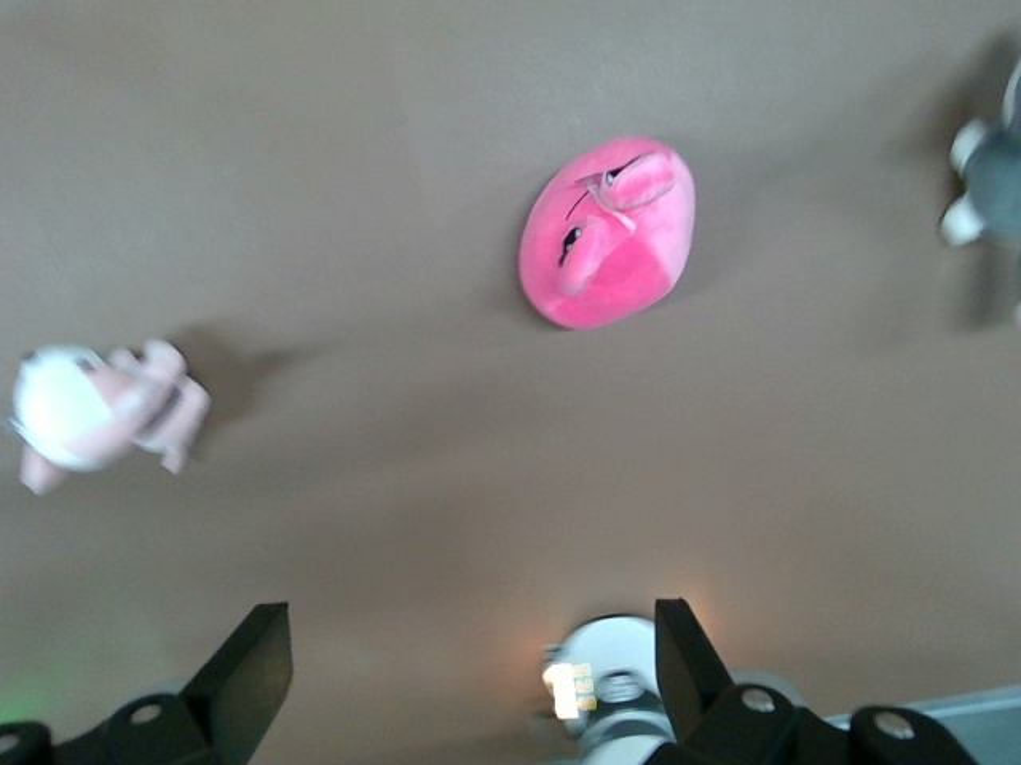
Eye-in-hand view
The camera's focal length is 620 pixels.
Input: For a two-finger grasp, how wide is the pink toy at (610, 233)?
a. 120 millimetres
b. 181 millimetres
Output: b.
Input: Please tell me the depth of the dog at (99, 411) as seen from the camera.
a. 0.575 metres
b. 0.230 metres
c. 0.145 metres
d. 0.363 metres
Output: a.
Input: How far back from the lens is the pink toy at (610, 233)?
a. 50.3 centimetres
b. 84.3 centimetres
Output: a.
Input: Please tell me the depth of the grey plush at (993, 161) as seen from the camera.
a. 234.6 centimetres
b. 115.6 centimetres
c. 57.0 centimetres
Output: c.
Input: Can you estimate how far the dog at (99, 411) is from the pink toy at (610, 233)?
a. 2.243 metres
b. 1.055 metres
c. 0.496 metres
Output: c.
